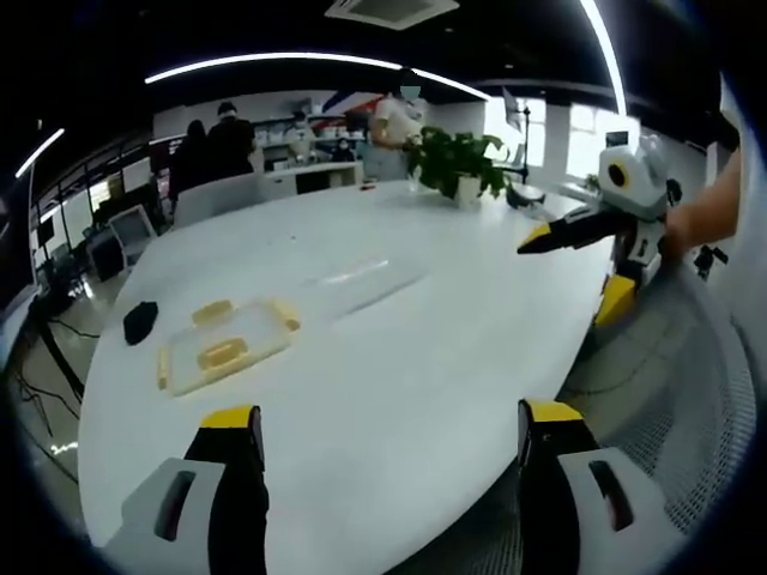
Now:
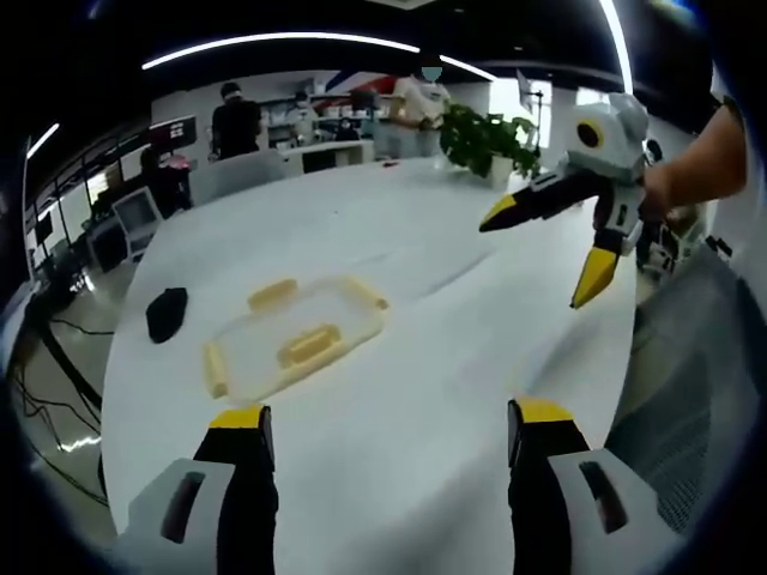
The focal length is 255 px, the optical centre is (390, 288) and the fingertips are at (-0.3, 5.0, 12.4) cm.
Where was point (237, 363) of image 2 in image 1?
[179, 363]
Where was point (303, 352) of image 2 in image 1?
[217, 358]
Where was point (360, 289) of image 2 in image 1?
[277, 311]
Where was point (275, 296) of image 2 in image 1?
[214, 313]
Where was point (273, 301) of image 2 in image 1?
[213, 317]
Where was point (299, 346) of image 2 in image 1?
[212, 353]
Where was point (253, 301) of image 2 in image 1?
[196, 316]
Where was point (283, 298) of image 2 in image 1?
[220, 315]
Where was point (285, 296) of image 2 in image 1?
[222, 313]
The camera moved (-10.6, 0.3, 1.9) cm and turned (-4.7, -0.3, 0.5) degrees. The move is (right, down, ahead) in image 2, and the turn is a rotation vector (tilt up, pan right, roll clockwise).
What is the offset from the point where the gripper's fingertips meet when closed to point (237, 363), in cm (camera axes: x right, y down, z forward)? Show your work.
Match in image 1: (179, 363)
Lens distortion: too large to triangulate
Estimated depth ≈ 21.2 cm
Right of the camera ≈ -15.1 cm
Down from the camera ≈ 7.4 cm
Offset = (right, down, depth) - fingertips = (-15.1, 7.4, 21.2) - (-0.3, 5.0, 12.4) = (-14.8, 2.4, 8.8) cm
Would the fingertips close on that exact spot? no
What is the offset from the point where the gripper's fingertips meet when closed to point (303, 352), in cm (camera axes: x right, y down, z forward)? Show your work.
Match in image 1: (217, 358)
Lens distortion: too large to triangulate
Estimated depth ≈ 19.8 cm
Right of the camera ≈ -7.2 cm
Down from the camera ≈ 5.3 cm
Offset = (right, down, depth) - fingertips = (-7.2, 5.3, 19.8) - (-0.3, 5.0, 12.4) = (-6.9, 0.3, 7.4) cm
Would the fingertips close on that exact spot? no
